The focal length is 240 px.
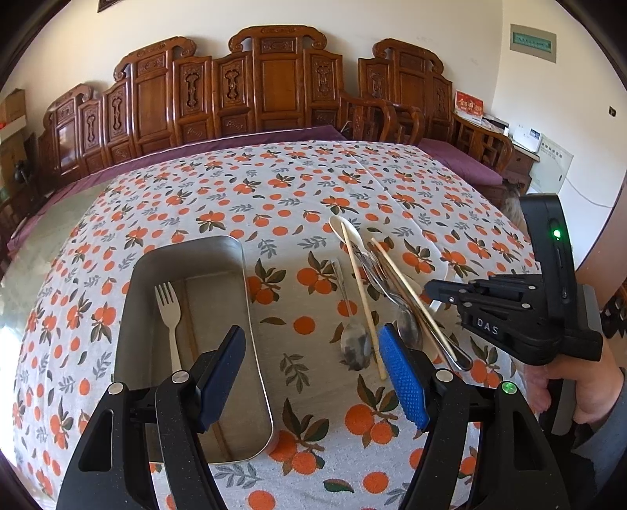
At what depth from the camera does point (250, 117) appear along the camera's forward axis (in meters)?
1.059

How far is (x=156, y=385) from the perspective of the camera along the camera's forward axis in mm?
171

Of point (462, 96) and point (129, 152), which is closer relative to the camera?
point (129, 152)

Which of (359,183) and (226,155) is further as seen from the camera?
(226,155)

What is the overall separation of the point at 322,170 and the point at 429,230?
26.0 centimetres

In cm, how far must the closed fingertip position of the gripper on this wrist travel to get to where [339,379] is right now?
9.4

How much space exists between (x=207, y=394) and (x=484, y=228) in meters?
0.498

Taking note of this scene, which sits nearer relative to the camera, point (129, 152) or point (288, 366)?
point (288, 366)

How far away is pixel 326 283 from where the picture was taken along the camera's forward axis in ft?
0.893

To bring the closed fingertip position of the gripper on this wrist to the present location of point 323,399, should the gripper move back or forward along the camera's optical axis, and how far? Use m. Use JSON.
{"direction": "forward", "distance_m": 0.051}

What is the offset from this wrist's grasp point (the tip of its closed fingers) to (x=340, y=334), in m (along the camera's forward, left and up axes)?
(0.097, -0.027, -0.031)

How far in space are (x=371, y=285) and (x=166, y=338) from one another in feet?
0.767

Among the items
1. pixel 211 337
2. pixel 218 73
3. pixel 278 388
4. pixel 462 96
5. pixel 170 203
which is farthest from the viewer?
pixel 462 96

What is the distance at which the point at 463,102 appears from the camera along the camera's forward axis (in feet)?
3.801

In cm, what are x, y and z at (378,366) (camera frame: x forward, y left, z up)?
(20.3, -6.0, -9.1)

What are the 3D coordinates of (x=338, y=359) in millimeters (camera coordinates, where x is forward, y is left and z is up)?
(208, -23, -85)

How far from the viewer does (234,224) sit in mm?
343

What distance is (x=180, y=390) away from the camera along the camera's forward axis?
67mm

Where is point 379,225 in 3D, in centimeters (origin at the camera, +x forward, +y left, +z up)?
(35.4, -10.1, 6.3)

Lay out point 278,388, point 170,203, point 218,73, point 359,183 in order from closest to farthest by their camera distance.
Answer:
1. point 278,388
2. point 170,203
3. point 359,183
4. point 218,73

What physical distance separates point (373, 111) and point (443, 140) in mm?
845

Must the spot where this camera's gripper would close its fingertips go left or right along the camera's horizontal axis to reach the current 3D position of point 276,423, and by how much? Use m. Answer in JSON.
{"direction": "left", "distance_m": 0.029}

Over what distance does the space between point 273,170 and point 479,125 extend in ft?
4.817

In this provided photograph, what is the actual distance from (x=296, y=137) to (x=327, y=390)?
1078 millimetres

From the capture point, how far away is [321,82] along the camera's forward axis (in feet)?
3.360

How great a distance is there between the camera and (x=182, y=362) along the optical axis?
191 millimetres

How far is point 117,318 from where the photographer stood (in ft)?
0.706
